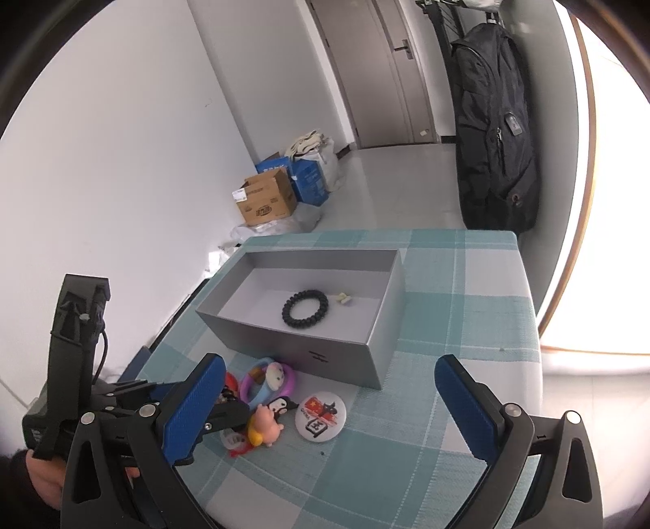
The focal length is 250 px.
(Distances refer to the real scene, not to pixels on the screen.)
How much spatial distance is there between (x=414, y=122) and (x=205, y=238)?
6.858 ft

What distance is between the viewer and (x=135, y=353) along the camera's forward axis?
0.818 meters

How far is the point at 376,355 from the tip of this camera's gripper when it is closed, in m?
0.039

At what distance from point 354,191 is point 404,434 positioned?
1.563 metres

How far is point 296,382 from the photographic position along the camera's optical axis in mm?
206

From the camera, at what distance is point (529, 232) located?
0.417 meters

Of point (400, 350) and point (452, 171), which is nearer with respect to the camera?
point (400, 350)

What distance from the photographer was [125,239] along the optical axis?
0.758 meters

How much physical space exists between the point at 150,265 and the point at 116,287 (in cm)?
19.0

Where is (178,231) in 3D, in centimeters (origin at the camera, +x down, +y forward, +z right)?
(-23.7, 98.0, -70.0)

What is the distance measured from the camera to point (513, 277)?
0.685 ft

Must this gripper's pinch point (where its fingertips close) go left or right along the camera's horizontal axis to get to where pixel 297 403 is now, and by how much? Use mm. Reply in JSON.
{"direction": "left", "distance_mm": 29}

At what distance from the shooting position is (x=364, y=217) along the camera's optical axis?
1254 millimetres

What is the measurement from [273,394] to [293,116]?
1941 mm

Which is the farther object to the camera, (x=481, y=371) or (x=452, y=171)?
(x=452, y=171)

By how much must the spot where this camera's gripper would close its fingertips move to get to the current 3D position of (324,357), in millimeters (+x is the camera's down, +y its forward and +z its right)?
(16, 42, -6)

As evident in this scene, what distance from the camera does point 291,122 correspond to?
156.1 centimetres

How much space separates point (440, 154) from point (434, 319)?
6.686 ft

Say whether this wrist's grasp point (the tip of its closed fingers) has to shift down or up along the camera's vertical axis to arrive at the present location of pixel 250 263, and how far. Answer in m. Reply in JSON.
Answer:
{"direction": "up", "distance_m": 0.059}

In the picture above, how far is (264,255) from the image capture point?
27.2 cm

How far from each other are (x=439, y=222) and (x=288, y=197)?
0.740m

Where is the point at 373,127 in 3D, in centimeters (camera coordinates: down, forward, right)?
(-155.3, 214.6, 42.6)

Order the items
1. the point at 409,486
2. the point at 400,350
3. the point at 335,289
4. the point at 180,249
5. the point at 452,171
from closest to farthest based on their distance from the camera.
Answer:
the point at 409,486 → the point at 400,350 → the point at 335,289 → the point at 180,249 → the point at 452,171

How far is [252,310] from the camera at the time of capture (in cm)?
29.0

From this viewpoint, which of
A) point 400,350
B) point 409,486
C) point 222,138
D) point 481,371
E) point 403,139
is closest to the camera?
point 409,486

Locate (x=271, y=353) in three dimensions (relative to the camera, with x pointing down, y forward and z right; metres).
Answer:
(0.061, 0.208, -0.052)

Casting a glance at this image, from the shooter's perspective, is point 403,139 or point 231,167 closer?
point 231,167
